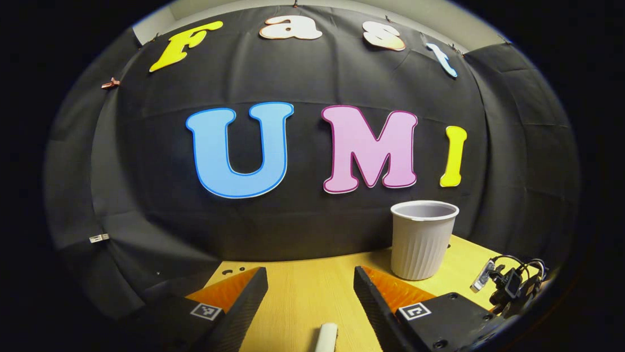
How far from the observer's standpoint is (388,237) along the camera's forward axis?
760 mm

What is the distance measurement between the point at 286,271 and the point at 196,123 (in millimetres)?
789

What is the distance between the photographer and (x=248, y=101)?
0.613 m

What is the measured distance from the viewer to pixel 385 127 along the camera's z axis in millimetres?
696

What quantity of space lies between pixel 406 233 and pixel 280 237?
1.599 ft

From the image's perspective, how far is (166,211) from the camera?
600mm

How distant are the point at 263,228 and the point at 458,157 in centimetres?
110.9

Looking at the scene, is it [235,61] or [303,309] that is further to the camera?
[235,61]

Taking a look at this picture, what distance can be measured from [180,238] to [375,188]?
3.011 ft

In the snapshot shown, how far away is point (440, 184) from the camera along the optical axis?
2.533 ft

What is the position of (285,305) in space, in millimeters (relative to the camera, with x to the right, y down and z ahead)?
(-85, 469, 434)

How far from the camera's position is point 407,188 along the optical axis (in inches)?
29.22

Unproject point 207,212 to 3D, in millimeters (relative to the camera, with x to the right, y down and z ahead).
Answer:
(-429, 165, 632)

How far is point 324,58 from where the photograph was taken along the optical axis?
0.638 m

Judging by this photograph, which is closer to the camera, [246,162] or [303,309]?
[303,309]

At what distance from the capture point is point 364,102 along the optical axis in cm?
67.5
